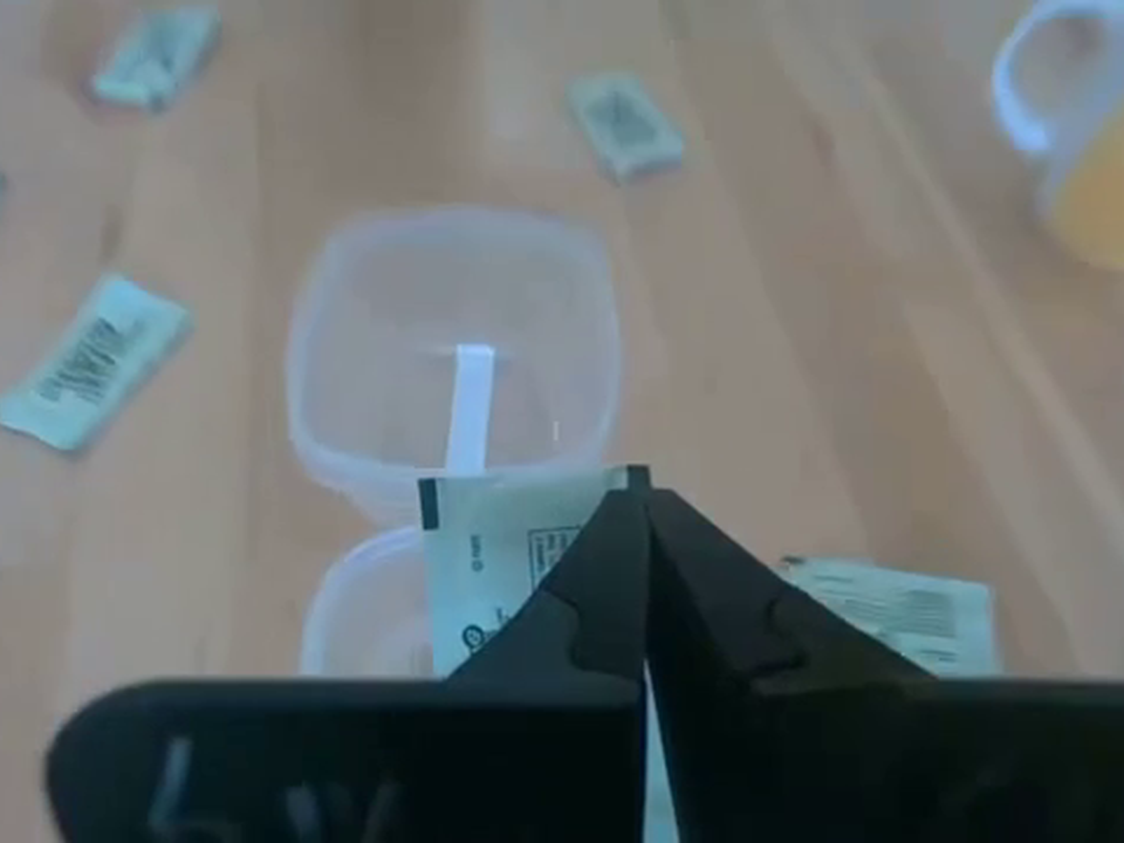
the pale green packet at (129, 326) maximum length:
6.2 cm
